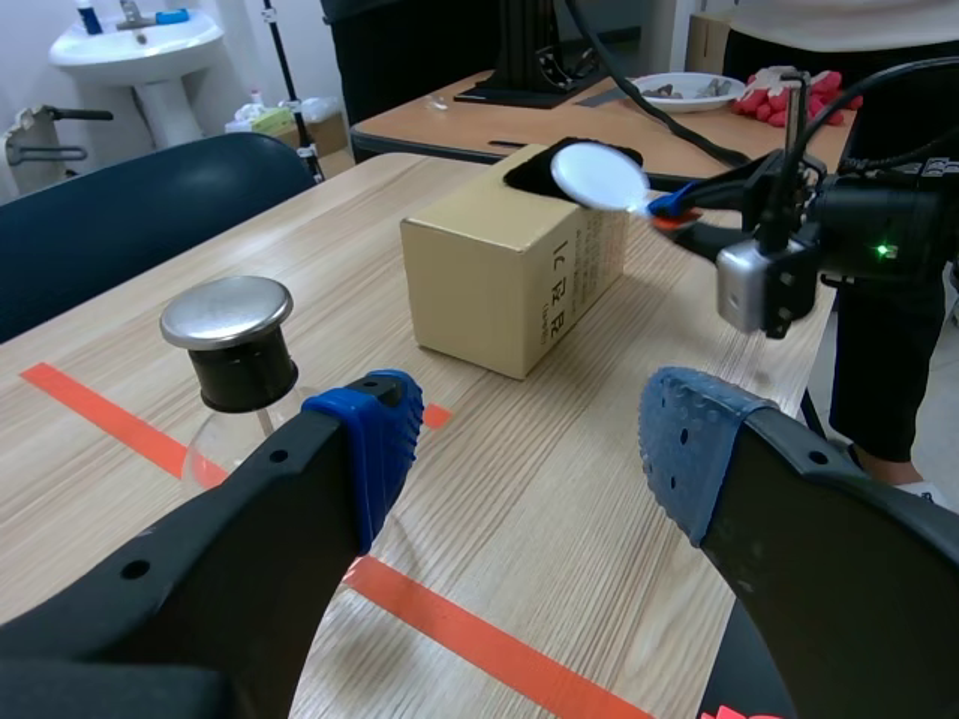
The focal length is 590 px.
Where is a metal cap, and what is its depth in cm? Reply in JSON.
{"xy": [225, 313], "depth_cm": 22.5}
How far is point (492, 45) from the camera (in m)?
1.07
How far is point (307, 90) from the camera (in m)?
2.37
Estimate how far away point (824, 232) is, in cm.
32.4
